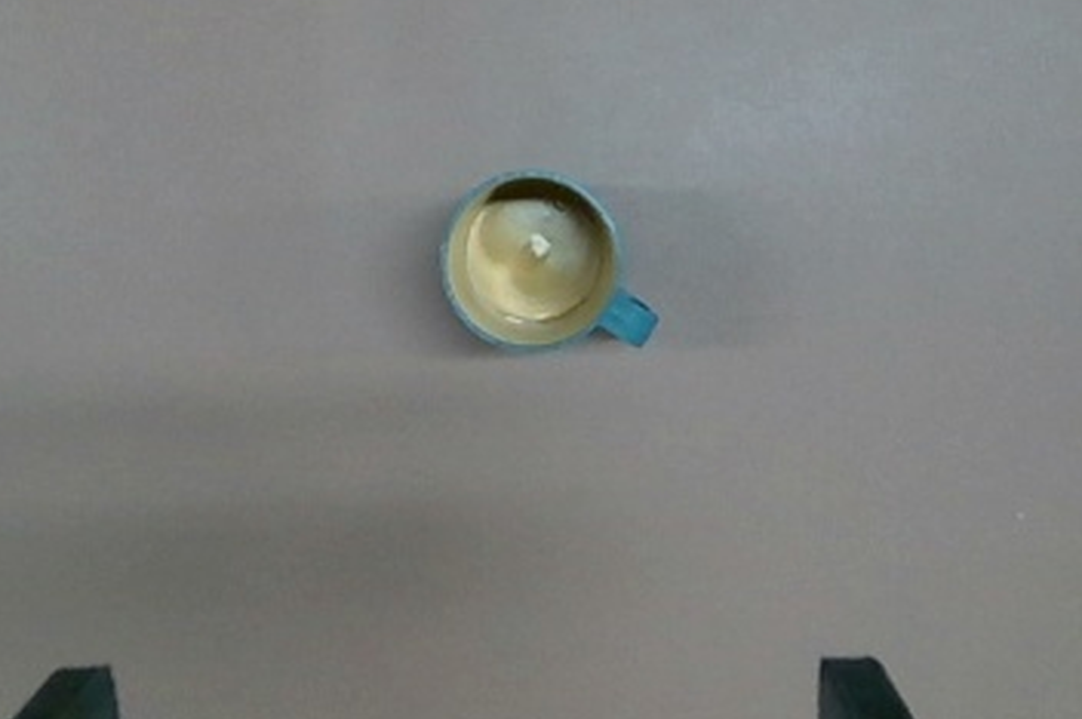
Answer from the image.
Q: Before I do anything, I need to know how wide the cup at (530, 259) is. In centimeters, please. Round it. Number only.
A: 9
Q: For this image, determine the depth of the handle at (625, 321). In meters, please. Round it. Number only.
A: 0.61
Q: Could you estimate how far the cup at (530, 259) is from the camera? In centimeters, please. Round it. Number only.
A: 63
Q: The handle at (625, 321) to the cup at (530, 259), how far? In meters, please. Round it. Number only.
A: 0.06
